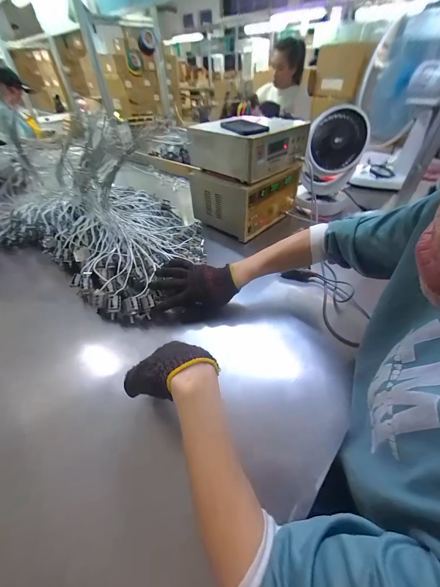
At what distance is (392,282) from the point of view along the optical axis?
1.033 ft

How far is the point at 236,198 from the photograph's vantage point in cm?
69.2

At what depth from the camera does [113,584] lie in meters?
0.31

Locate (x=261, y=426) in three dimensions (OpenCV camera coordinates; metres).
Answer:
(0.122, 0.393, 0.665)

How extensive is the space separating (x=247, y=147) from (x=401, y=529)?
689 millimetres

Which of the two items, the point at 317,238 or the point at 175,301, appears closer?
the point at 317,238

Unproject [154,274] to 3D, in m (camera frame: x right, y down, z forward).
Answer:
(-0.155, -0.044, 0.535)

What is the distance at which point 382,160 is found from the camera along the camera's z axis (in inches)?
49.51

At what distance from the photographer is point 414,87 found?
0.83 meters

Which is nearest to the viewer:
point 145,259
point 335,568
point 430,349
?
point 335,568

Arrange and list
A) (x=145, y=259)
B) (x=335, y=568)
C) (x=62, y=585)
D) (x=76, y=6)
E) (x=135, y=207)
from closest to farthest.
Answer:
(x=335, y=568) < (x=62, y=585) < (x=145, y=259) < (x=135, y=207) < (x=76, y=6)

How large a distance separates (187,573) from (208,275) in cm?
46.6

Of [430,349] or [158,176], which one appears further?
[158,176]

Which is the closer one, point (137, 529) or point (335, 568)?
point (335, 568)

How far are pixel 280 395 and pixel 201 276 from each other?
18.24 inches

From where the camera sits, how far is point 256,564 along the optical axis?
199 mm

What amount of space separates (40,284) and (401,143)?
7.749ft

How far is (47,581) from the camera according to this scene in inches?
11.87

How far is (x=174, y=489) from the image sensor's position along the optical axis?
400 mm

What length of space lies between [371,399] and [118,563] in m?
0.43

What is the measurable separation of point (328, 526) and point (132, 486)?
350mm

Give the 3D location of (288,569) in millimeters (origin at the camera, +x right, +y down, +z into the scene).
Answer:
(58, 231, 189)

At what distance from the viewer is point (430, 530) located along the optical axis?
161 millimetres
